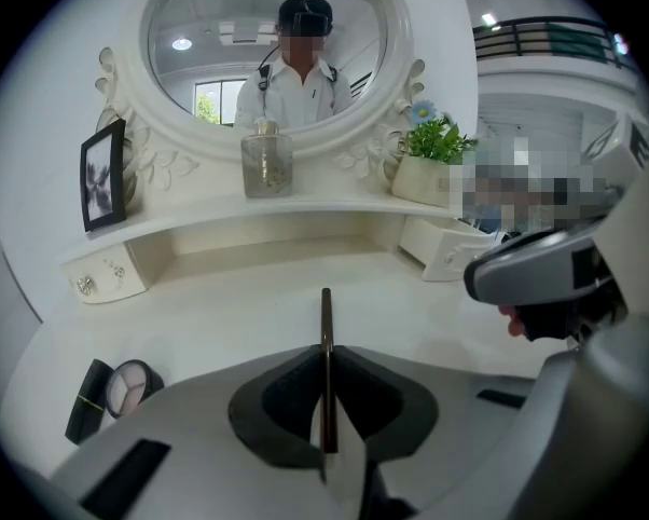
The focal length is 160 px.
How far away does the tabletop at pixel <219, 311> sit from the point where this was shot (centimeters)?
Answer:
15.1 cm.
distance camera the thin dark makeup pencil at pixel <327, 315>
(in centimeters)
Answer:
13.9 cm.
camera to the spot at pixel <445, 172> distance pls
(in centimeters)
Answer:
22.0 cm.
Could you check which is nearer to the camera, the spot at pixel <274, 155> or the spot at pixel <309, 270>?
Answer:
The spot at pixel <274, 155>.
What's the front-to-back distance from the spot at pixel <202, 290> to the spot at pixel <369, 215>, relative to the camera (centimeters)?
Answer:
14.6 cm.
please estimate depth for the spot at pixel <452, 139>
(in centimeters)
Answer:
17.2 cm.
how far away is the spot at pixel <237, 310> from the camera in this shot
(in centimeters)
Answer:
15.5 cm.
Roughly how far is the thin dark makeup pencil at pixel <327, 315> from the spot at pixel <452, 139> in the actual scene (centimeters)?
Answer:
29.6 cm.
